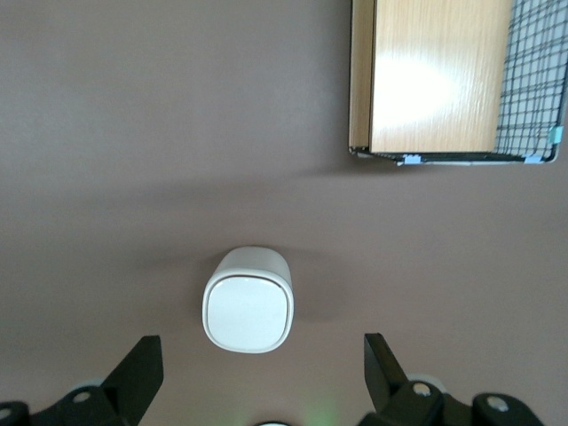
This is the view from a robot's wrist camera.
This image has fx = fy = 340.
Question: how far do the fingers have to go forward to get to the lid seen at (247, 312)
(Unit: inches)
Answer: ~12.9 in

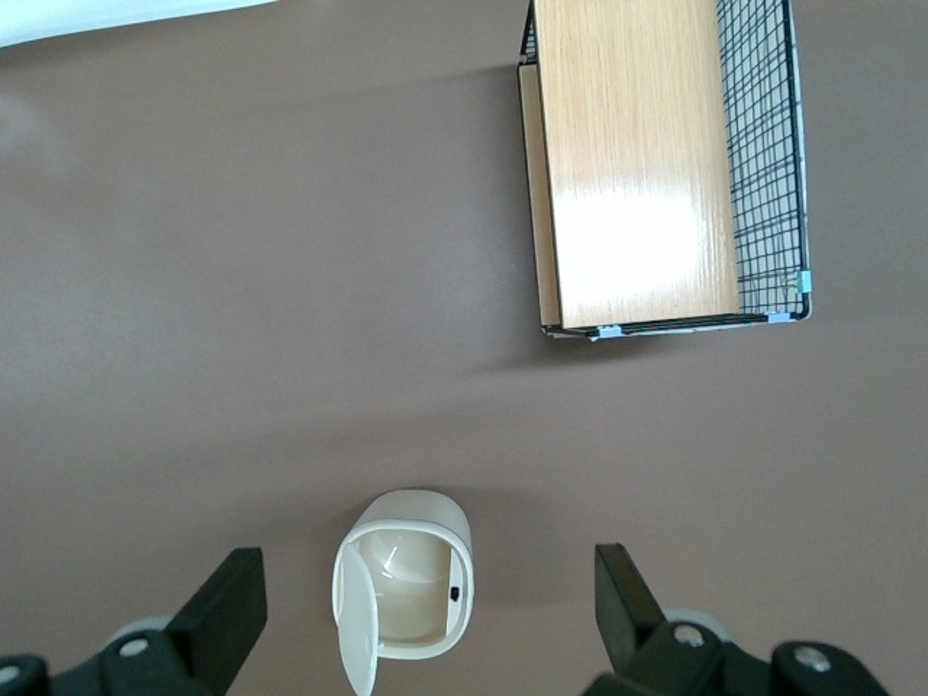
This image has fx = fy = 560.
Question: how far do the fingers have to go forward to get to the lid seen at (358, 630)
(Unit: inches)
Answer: ~13.2 in

